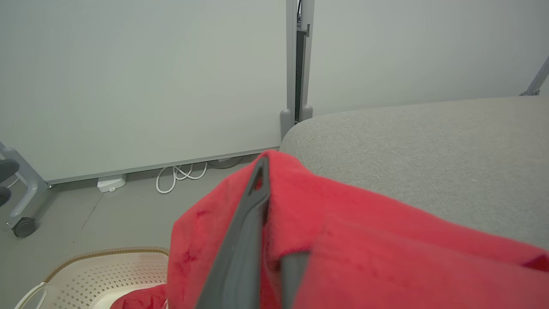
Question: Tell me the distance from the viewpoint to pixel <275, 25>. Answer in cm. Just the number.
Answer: 57.5

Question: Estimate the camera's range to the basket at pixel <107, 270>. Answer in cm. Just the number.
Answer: 47.0

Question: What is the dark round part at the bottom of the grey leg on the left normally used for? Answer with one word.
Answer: Rolling

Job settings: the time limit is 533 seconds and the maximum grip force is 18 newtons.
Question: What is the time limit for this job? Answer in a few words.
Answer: 533 seconds

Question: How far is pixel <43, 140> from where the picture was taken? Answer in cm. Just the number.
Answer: 65.3

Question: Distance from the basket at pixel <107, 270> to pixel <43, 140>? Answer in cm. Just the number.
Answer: 51.8

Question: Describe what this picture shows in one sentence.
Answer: A grey gripper holds red fabric near a grey cushioned surface, with a light-coloured basket on the floor and pale panels behind.

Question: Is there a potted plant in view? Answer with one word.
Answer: No

